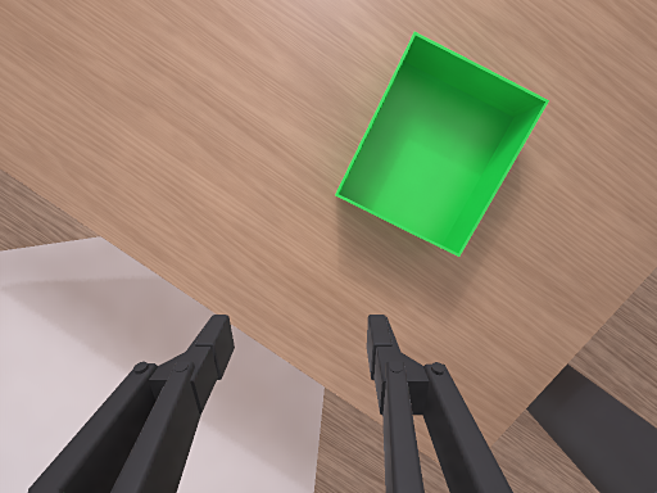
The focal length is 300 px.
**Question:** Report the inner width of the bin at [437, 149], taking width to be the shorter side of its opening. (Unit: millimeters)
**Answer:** 95

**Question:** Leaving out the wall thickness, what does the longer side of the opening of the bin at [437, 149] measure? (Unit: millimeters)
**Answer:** 112

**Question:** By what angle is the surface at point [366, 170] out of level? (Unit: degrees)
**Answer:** 0

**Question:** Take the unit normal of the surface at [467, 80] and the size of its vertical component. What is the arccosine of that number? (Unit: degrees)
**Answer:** 90

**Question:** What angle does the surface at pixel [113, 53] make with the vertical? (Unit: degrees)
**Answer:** 90

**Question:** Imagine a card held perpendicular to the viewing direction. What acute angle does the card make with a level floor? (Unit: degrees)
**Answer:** 9

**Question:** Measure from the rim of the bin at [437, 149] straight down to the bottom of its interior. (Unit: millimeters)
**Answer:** 37

